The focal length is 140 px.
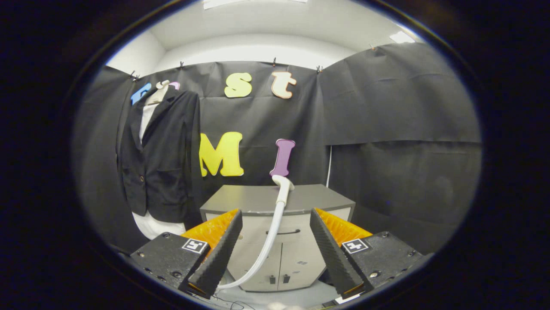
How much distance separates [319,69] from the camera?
86.8cm

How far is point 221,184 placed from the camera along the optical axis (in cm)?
81.0

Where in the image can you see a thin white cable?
(329, 165)

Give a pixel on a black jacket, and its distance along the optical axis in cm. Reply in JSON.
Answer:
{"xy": [165, 163], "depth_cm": 35.9}

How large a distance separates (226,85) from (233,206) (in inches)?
33.29

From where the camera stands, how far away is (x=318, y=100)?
87.7cm

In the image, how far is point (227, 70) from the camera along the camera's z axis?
2.494ft

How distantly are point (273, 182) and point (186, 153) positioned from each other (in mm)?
621

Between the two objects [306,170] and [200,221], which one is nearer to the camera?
[200,221]

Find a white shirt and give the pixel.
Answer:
(151, 226)

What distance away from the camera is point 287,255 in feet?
1.266

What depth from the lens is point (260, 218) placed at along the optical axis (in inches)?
14.63

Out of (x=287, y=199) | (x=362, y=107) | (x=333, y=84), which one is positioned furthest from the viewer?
(x=333, y=84)

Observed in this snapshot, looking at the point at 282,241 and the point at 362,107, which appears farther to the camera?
the point at 362,107

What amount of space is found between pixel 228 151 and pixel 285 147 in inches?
14.25

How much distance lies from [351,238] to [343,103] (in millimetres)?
847

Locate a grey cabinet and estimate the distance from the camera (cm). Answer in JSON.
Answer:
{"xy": [318, 199], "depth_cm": 48.4}

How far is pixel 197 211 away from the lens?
43.3 centimetres

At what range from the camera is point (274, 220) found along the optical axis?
342 millimetres

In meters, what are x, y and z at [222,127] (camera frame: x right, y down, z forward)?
(-0.347, -0.207, 0.789)

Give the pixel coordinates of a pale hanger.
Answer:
[157, 95]

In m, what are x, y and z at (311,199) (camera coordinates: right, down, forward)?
(0.119, 0.179, 0.478)
